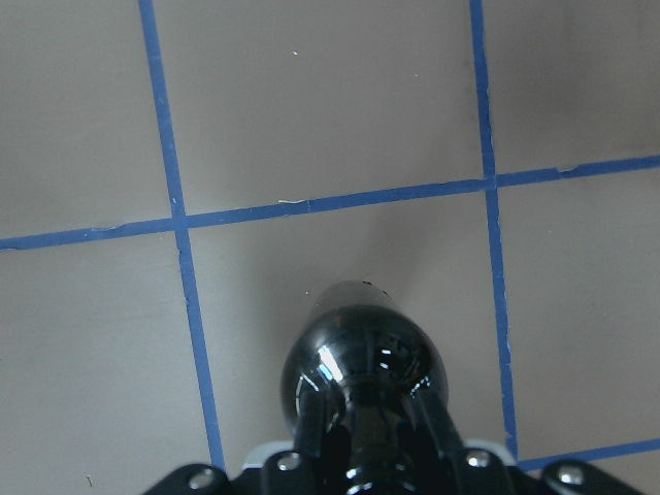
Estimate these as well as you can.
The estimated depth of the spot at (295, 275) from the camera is 37 cm.
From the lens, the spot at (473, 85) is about 37 cm away.
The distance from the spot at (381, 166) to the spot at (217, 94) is 13 cm.
